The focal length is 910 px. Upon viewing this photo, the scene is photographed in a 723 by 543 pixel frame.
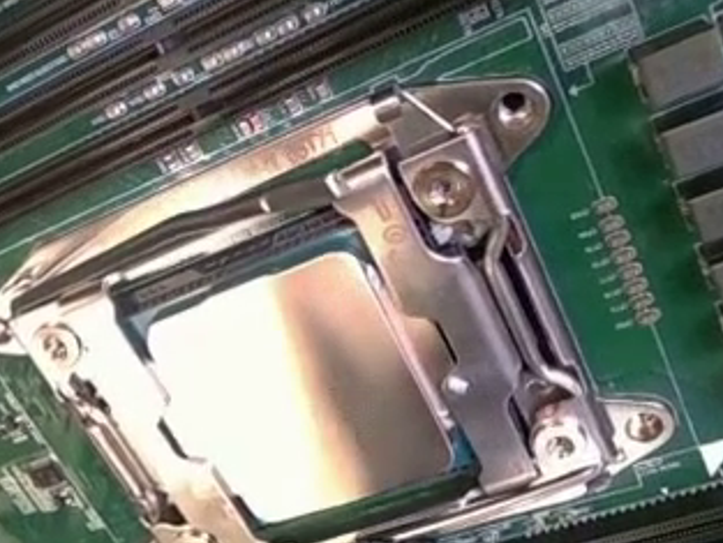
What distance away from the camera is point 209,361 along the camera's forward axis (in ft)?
0.475

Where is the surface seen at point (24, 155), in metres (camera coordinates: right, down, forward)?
(-0.052, -0.018, 0.139)

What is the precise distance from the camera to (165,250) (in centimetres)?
14.1

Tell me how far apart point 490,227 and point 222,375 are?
4.9 centimetres

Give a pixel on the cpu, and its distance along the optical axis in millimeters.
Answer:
(308, 387), 144 millimeters

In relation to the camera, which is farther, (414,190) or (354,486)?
(354,486)

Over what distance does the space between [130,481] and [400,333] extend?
0.187ft

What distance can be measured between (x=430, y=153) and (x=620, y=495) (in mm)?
70

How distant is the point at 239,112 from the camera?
0.434 feet

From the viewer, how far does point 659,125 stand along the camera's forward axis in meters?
0.125

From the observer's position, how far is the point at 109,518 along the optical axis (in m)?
0.172

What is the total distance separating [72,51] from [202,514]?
0.081 m

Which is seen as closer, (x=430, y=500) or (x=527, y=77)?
(x=527, y=77)

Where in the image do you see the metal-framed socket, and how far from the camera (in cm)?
(493, 236), 13.4 cm

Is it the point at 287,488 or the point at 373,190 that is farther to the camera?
the point at 287,488

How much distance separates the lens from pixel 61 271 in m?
0.147

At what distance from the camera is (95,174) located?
0.456 ft

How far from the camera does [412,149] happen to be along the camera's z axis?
0.427 feet

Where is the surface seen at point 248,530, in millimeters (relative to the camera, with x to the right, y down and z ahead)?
(-20, 46, 159)
